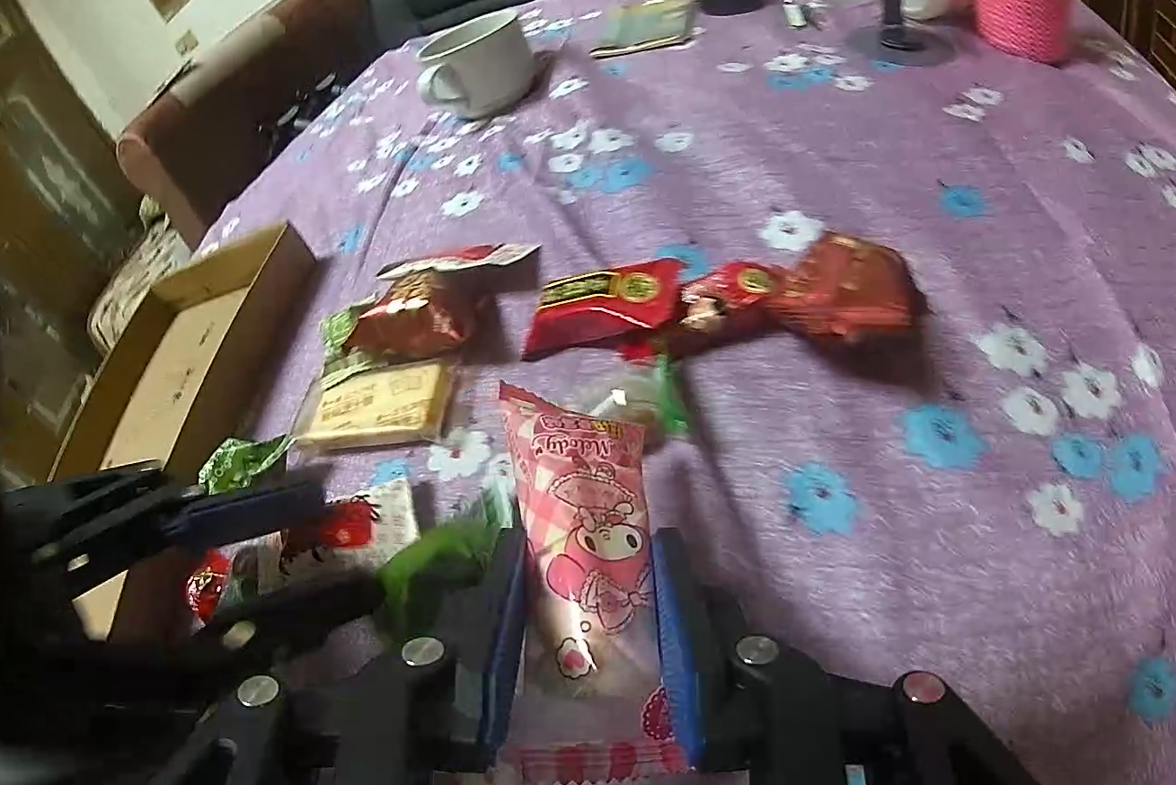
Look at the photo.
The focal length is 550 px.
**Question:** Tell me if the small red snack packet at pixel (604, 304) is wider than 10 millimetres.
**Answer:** Yes

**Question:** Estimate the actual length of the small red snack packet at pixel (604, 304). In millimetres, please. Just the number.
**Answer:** 57

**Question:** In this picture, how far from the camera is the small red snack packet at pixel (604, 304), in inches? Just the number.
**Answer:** 7.8

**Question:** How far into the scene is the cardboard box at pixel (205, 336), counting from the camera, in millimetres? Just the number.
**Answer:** 337

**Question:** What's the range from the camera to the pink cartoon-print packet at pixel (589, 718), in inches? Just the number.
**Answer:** 3.5

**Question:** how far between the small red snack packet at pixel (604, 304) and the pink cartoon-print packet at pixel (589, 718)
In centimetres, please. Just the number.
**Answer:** 14.2

